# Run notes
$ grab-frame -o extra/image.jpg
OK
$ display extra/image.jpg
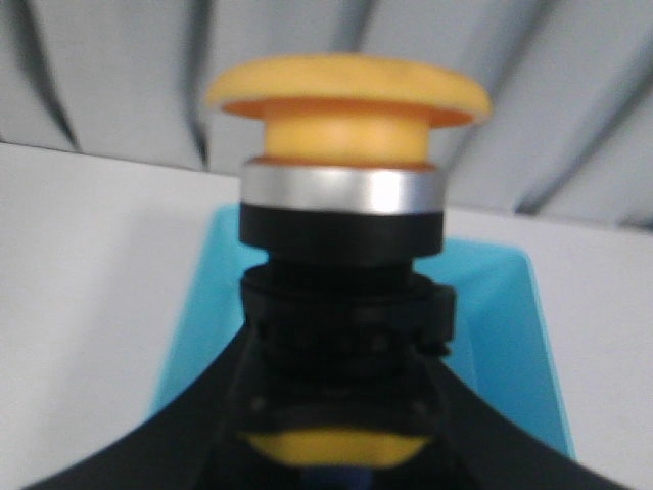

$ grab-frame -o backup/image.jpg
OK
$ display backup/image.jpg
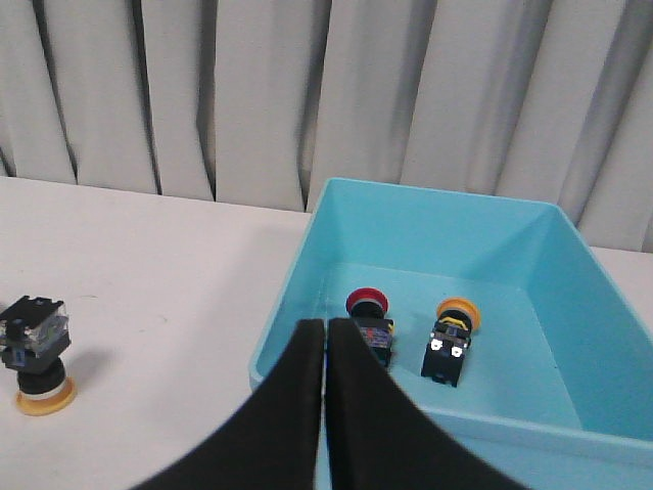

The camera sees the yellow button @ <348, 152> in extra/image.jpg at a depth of 7 centimeters.
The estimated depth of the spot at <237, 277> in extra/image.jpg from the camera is 42 centimeters.
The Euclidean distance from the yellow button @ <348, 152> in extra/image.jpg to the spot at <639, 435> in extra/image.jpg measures 46 centimeters.
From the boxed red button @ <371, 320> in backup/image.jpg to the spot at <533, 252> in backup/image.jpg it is 21 centimeters.
